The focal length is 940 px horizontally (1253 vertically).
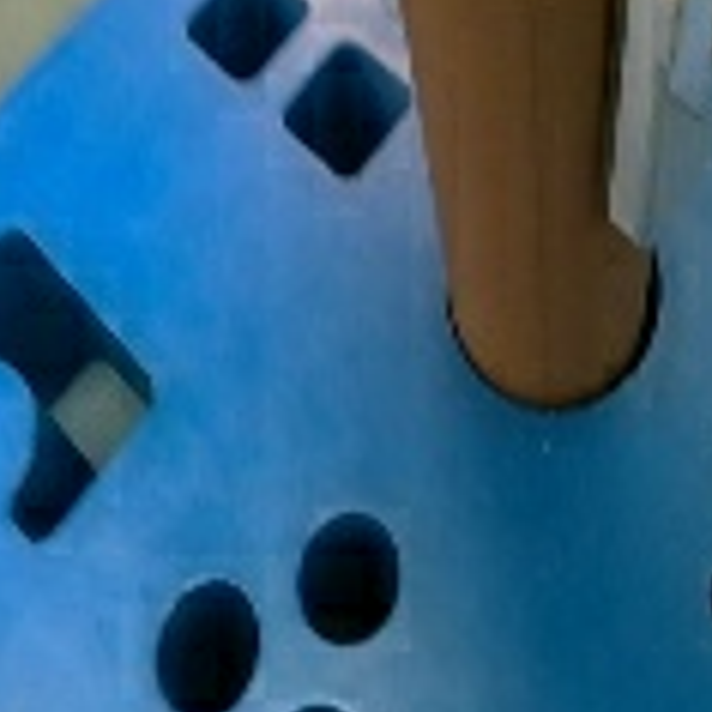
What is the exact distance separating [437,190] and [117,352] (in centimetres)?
9.0

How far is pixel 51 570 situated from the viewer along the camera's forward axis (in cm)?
18.3

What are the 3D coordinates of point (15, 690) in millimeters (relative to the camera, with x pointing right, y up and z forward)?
(-58, -43, 176)

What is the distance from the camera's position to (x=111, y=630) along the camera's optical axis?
177 mm

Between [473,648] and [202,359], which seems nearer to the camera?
[473,648]

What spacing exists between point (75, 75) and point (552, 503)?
0.132 meters

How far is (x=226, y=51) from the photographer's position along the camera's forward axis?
9.33 inches

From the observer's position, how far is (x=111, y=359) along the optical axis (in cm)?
22.6

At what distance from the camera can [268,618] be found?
0.568ft

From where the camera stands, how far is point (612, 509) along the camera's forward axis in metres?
0.169

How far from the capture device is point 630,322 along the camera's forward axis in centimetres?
16.8

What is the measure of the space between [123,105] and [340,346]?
2.78 inches

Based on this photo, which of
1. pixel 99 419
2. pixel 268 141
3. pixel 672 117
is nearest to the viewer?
pixel 672 117

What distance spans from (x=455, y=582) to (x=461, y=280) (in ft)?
0.133

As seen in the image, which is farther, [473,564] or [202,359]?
[202,359]

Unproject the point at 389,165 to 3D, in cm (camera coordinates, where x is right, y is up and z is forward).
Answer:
(0.7, 3.1, 20.2)

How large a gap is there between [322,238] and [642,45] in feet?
0.332

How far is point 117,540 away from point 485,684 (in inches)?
2.78

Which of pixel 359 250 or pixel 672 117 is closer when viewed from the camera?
pixel 672 117

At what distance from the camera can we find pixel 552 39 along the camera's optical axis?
0.109 metres

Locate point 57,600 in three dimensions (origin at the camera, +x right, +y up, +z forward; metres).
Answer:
(-0.053, -0.033, 0.181)

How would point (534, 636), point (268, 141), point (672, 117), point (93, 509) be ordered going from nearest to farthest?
point (672, 117) → point (534, 636) → point (93, 509) → point (268, 141)

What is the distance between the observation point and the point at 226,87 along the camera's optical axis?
0.710 feet
